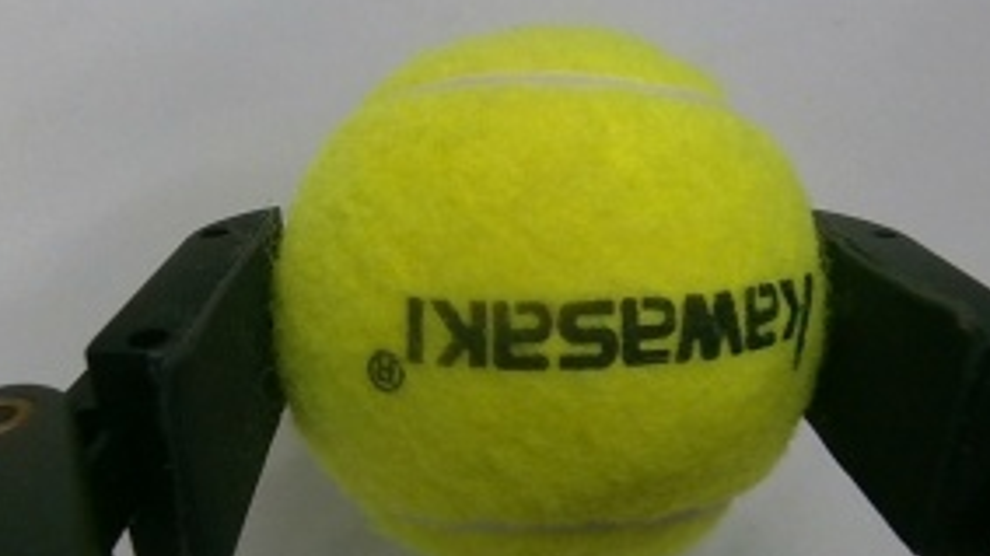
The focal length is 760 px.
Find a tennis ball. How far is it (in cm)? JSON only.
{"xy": [547, 284], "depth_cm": 6.1}
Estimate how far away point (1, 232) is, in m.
0.136
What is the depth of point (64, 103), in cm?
14.8
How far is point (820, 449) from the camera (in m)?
0.143
